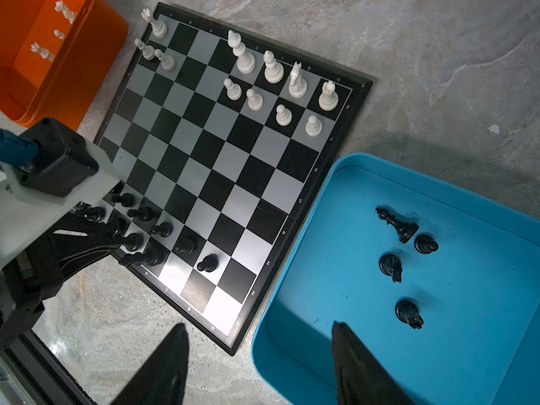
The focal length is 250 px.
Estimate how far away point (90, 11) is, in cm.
29.3
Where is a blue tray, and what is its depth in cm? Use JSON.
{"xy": [501, 356], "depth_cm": 19.6}
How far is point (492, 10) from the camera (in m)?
0.224
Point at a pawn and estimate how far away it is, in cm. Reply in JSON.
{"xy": [254, 99], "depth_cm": 25.2}
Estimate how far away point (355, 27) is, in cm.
25.7
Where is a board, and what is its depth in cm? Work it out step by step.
Position in the image: (225, 172)
Endpoints: (144, 282), (267, 40)
Span in the image = sqrt((267 - 144)^2 + (282 - 40)^2) = 271 px
Actual span ≈ 28.2 cm
Distance from the camera = focal length * actual span / span in the image = 250 * 28.2 / 271 = 26.0 cm
